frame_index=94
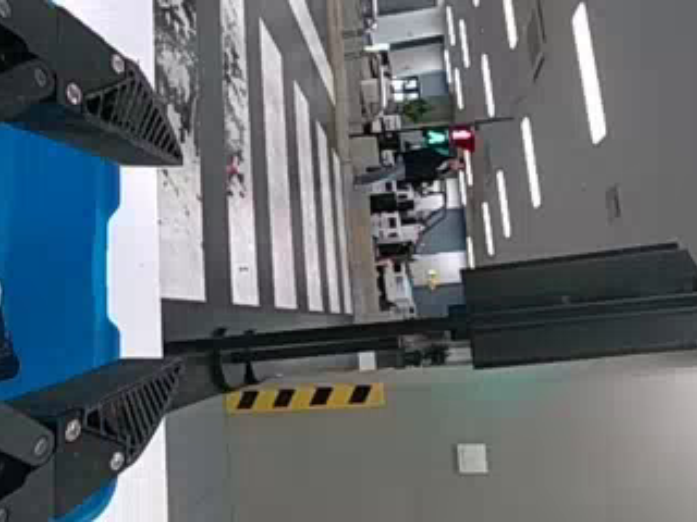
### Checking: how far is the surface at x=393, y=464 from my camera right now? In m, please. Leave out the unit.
2.18

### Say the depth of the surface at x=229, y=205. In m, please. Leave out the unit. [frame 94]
2.67

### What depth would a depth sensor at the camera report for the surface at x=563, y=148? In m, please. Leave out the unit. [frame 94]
5.18

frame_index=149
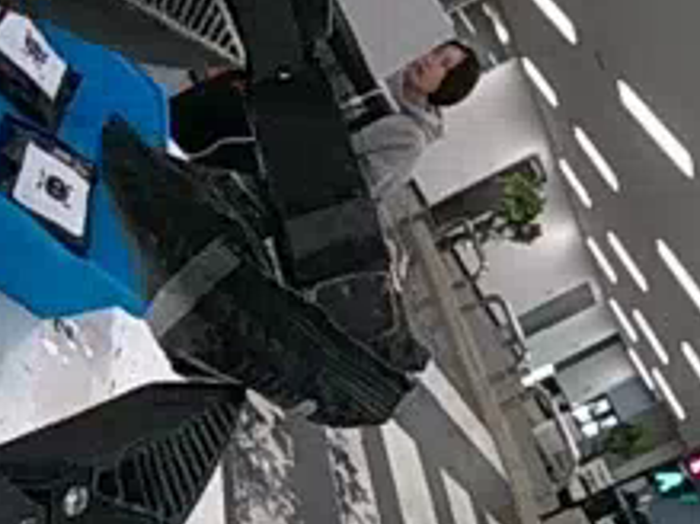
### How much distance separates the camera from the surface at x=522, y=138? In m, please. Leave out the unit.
8.48

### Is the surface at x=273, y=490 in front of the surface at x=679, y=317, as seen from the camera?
Yes.

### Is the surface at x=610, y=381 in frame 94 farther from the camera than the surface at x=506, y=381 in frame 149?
No.

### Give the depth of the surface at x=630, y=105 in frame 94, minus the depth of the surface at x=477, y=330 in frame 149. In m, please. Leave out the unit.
-4.49

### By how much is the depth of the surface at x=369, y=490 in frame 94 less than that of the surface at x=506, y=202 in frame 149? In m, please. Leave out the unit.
5.96

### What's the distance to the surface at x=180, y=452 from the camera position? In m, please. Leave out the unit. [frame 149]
0.20

